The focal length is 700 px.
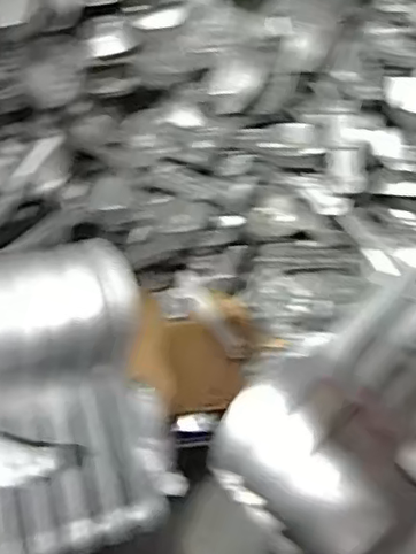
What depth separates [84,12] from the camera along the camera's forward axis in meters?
0.605

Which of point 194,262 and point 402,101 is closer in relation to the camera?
point 402,101

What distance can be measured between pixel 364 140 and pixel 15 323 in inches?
15.62

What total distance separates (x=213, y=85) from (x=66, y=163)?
6.39 inches

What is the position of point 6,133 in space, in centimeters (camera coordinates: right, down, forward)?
(-18.5, -13.1, 64.1)

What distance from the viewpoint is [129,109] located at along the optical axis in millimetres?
657

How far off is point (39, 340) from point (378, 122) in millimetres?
400

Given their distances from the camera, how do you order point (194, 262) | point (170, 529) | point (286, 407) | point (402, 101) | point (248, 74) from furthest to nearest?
point (170, 529) → point (194, 262) → point (248, 74) → point (402, 101) → point (286, 407)

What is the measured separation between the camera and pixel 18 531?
0.307 m

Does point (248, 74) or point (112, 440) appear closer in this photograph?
point (112, 440)

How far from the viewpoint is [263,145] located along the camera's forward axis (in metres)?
0.618

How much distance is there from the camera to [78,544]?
32.1 cm

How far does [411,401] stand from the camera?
28.7 centimetres

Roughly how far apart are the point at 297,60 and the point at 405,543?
1.334 ft

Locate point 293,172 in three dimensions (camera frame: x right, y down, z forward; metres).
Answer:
(0.074, -0.090, 0.612)

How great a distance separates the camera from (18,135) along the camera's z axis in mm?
647

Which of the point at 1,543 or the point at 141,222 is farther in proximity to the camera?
the point at 141,222

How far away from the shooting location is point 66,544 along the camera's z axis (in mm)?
318

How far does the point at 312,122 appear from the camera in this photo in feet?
1.997

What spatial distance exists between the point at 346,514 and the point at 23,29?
1.482 ft

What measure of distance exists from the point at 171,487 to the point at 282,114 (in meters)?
0.378

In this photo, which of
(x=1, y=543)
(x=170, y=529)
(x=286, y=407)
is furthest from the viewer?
(x=170, y=529)

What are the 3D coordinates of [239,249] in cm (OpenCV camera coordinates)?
(3.0, -2.6, 67.1)
